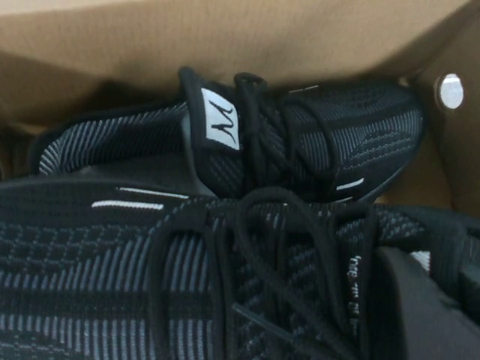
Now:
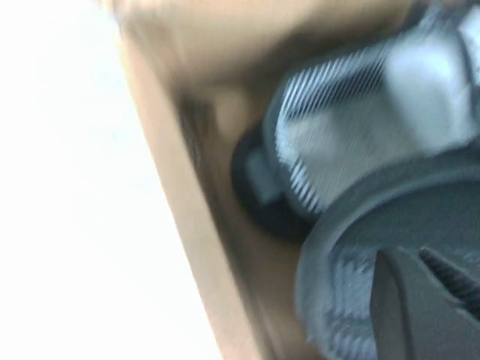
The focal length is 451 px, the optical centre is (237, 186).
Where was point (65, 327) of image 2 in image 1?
out of view
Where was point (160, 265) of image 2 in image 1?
out of view
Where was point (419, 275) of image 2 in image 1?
on the gripper
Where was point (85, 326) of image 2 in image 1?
out of view
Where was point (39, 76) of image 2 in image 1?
out of view
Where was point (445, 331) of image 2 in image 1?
on the gripper
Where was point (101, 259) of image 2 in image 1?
out of view
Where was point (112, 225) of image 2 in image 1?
out of view
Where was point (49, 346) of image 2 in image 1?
out of view
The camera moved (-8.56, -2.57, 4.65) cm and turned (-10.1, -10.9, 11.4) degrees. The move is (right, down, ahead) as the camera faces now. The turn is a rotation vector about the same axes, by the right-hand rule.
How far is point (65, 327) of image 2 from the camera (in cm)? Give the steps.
Same point in image 1: out of view, so can't triangulate
Depth ≈ 28.5 cm
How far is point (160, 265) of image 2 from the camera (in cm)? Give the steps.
Same point in image 1: out of view, so can't triangulate
Depth ≈ 28.4 cm
